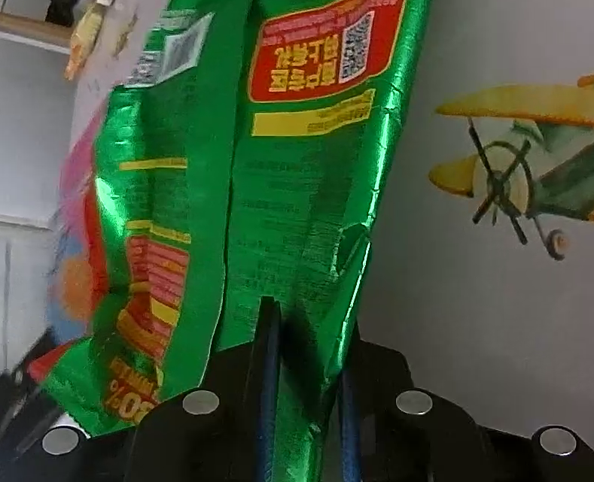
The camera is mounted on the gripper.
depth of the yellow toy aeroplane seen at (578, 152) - 3.2 in
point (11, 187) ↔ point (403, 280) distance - 82.4 in
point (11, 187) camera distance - 69.1 in
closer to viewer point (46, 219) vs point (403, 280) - Point (403, 280)
